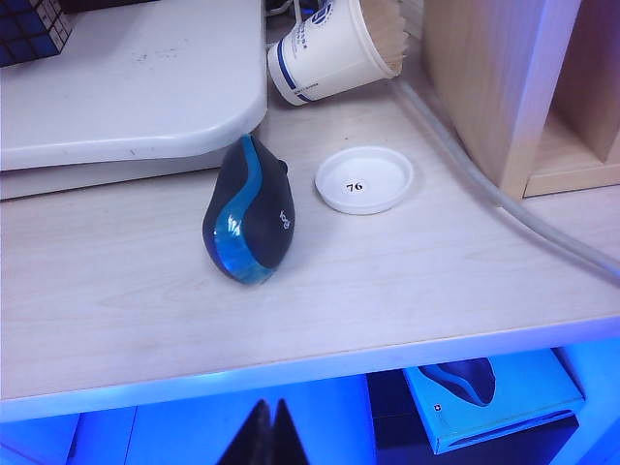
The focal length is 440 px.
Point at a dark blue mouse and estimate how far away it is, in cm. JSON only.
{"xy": [250, 218], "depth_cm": 22.9}
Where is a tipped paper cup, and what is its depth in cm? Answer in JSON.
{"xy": [334, 44], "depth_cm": 32.6}
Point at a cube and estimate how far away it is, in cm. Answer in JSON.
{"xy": [28, 27], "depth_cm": 37.2}
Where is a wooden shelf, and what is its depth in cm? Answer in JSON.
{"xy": [504, 87], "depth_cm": 24.1}
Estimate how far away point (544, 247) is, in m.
0.25
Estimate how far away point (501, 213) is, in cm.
27.5
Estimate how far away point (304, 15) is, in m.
0.52
